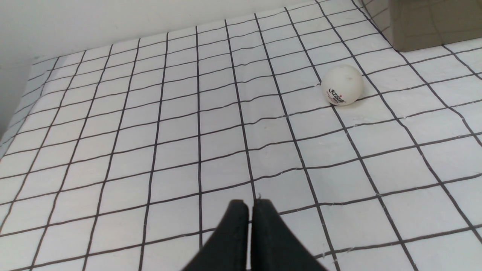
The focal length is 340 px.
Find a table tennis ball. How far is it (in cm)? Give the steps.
Position in the image: (342, 82)
Edges: (336, 66), (348, 103)
Span in the image = sqrt((348 - 336)^2 + (103 - 66)^2) = 39 px
Actual span: about 3.8 cm
Depth = focal length * actual span / span in the image = 340 * 3.8 / 39 = 33.1 cm
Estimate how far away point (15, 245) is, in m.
0.287
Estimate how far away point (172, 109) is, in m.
0.392
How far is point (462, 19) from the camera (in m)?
0.350
